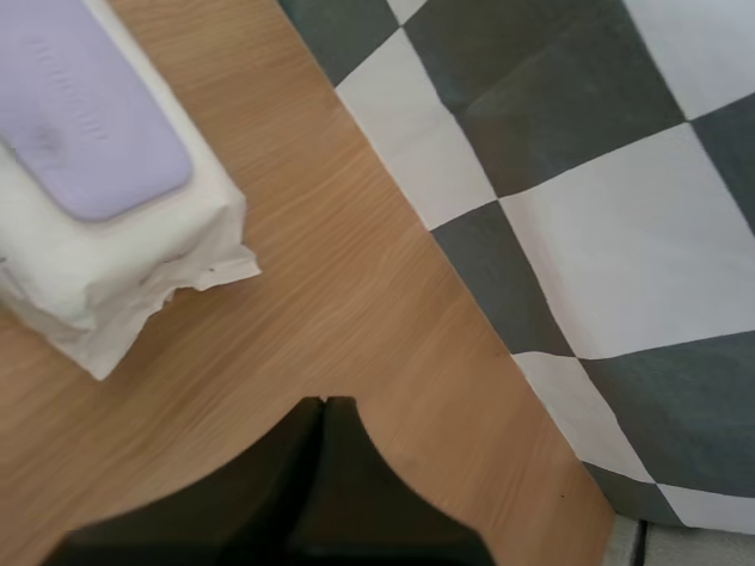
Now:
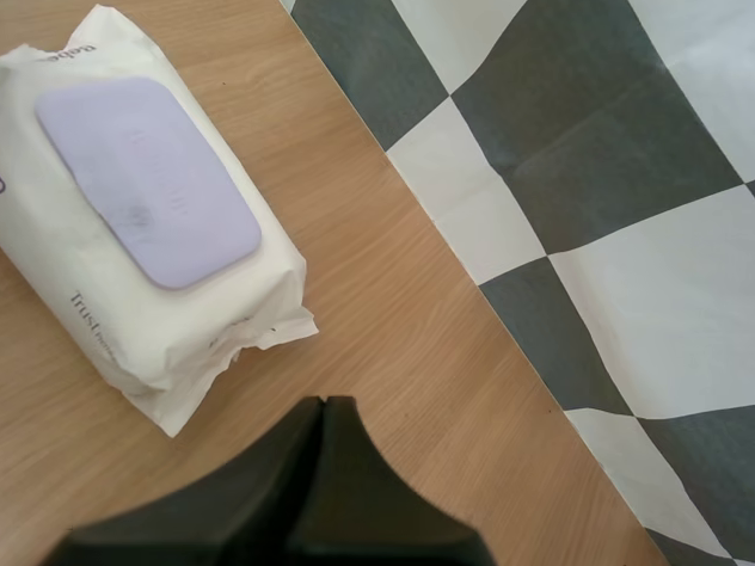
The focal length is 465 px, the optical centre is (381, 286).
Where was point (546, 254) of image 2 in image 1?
[496, 198]
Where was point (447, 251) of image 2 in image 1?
[398, 195]
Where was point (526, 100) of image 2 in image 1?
[478, 31]
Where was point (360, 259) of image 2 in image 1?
[307, 200]
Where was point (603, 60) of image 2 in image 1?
out of view
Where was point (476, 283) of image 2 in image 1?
[427, 228]
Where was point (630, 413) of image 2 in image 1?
[572, 355]
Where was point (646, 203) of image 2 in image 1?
[594, 142]
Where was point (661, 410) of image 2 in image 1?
[600, 350]
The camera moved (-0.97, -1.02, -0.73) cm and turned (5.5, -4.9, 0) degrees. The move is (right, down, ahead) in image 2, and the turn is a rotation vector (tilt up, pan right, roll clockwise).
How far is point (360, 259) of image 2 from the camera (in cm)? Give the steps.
Match in image 1: (307, 200)
Lens distortion: small
Without the rotation = (307, 200) rotated by (-5.5, 4.9, 0) degrees = (348, 246)
Shift in y = 246 − 259 = -13 px
Pixels from centre = 246 − 286 = -40 px
Depth = (focal length × move down − pixels from centre × move ahead) ÷ shift = (465 × (-1.02) − (-40) × (-0.73)) ÷ (-13) = (-474.3 − 29.2) ÷ (-13) = -503.5 ÷ (-13) = 38.7 cm
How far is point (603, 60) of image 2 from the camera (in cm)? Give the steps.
Match in image 1: out of view, so can't triangulate
Depth ≈ 25.8 cm
